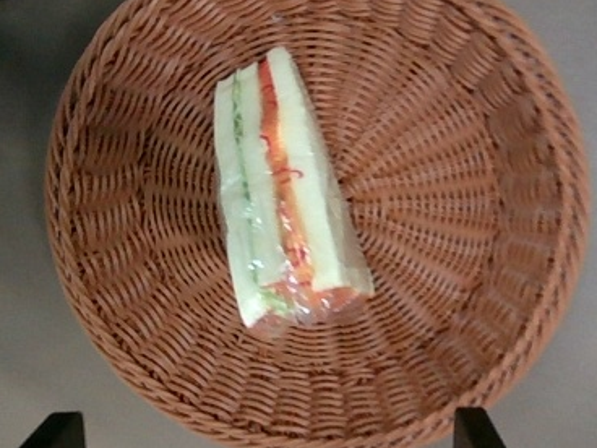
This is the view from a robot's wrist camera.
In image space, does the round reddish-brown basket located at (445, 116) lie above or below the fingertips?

above

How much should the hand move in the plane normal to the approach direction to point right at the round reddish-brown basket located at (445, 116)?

65 mm right, 74 mm up

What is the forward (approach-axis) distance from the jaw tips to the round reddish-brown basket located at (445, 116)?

214 mm

